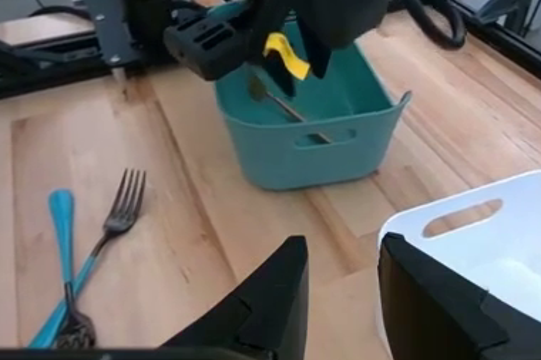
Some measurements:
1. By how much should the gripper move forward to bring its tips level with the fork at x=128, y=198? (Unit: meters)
Approx. 0.242 meters.
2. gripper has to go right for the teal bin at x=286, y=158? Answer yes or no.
No
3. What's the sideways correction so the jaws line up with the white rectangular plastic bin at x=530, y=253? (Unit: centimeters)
I'd say 14.6 centimeters to the right.
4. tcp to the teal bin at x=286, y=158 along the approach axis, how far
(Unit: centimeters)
Around 22.7 centimeters to go.
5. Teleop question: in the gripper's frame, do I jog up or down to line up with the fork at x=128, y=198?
The gripper should go down.
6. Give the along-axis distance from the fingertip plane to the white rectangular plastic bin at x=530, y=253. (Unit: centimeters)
About 18.3 centimeters, forward only.
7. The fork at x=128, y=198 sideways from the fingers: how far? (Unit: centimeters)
Roughly 15.0 centimeters to the left.
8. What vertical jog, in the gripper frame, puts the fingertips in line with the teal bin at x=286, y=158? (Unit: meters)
Shift 0.055 meters down.
